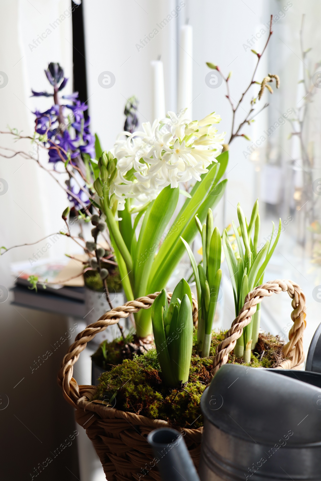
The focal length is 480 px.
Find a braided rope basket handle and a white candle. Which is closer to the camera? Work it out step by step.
Braided rope basket handle: at (90, 334), depth: about 47.4 cm
White candle: at (185, 70), depth: about 71.4 cm
Compare the depths: 47.4 < 71.4
Closer: braided rope basket handle
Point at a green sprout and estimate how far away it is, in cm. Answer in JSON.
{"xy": [247, 272], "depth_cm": 52.3}
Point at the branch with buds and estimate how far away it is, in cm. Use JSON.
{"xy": [253, 100], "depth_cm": 60.0}
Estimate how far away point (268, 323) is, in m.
0.90
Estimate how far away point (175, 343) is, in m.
0.46
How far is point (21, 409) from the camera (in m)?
0.91
